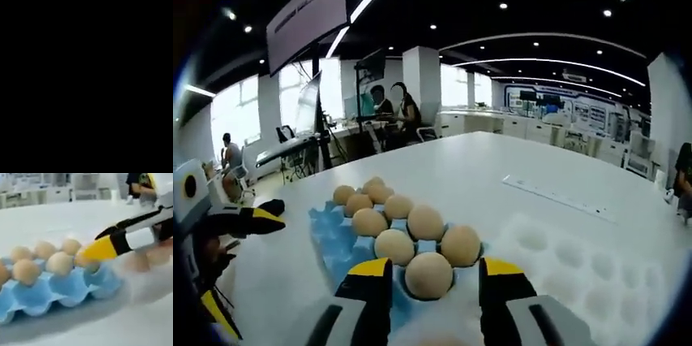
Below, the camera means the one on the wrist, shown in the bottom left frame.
The distance of point [45, 278] from the egg tray at [32, 294] is about 2.8 cm.
The distance of point [75, 191] from point [76, 196] is about 8.9 cm.
The distance of point [161, 229] from point [34, 200] is about 317.1 cm.
The distance of point [84, 262] from point [24, 327] is about 12.6 cm.
The egg tray at [32, 294] sits 21.0 cm from the camera.
Seen from the camera, point [24, 327] lies at a depth of 18.8 cm.
As far as I can tell, point [34, 200] is 298.6 cm from the camera.
As far as I can tell, point [161, 229] is 19.4 cm from the camera.
